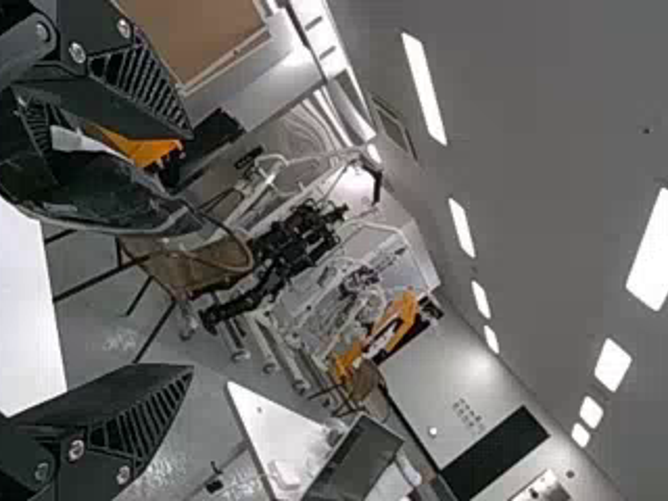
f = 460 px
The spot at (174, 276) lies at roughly 2.11 metres from the camera.
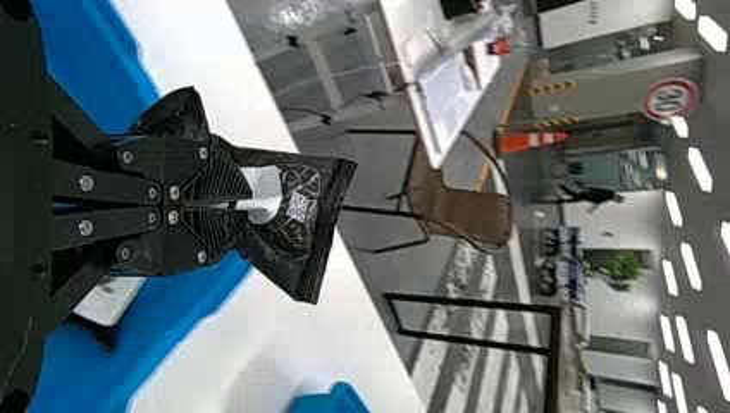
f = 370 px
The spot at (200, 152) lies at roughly 0.15 metres from the camera.
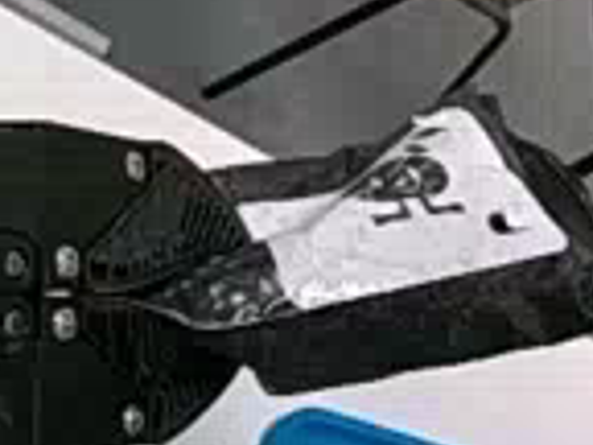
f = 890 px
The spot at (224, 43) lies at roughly 1.75 metres from the camera.
